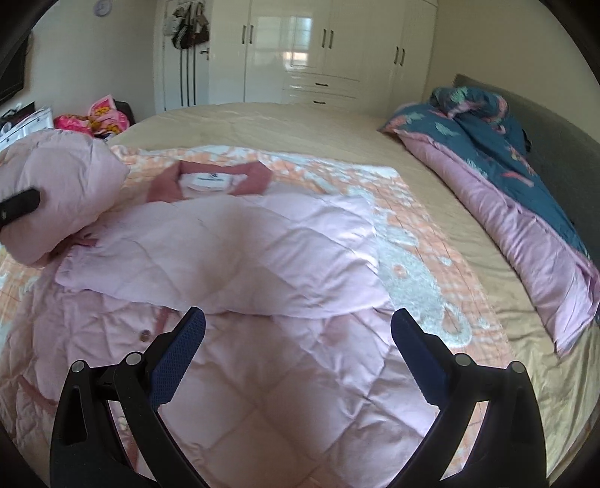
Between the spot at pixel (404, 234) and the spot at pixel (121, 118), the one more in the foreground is the spot at pixel (404, 234).
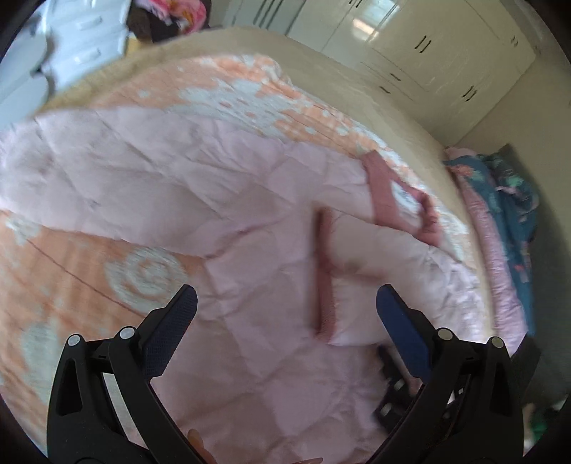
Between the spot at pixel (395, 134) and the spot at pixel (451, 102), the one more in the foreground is the spot at pixel (395, 134).
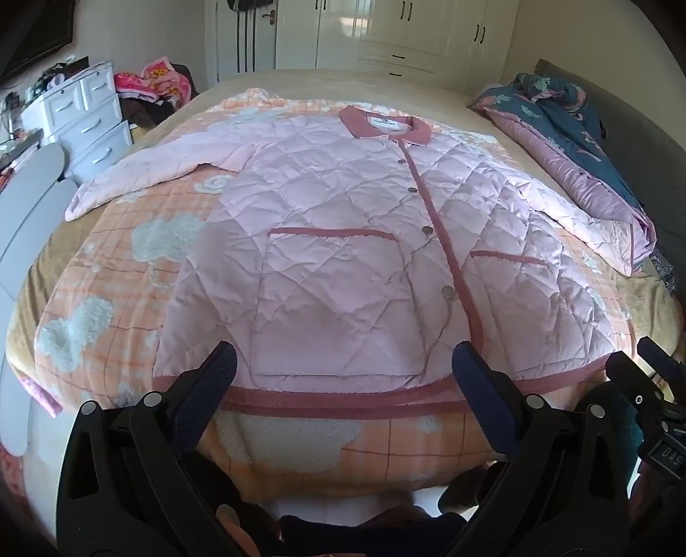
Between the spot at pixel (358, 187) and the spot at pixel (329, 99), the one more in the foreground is the spot at pixel (358, 187).
